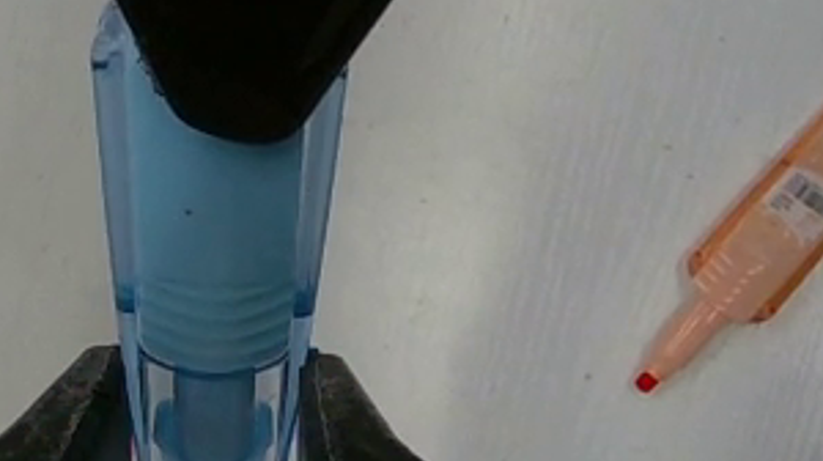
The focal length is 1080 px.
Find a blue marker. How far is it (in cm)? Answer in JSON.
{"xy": [212, 220], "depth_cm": 12.6}
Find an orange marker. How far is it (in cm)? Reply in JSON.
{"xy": [785, 220], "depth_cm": 29.1}
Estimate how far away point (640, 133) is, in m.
0.316
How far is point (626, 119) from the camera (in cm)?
31.7
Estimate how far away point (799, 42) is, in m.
0.305
